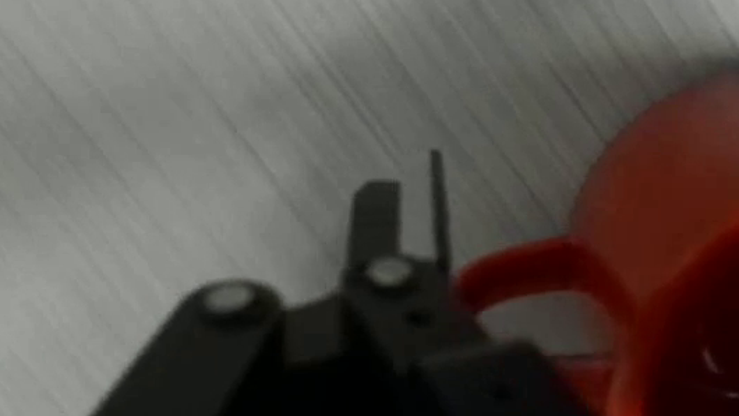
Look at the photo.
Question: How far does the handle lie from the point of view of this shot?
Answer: 21.5 centimetres

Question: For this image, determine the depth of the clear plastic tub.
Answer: I can't tell, because I don't see any clear plastic tub.

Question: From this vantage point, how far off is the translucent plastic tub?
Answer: This image doesn't seem to have a translucent plastic tub in it.

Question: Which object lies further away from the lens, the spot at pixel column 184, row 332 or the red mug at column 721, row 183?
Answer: The red mug at column 721, row 183

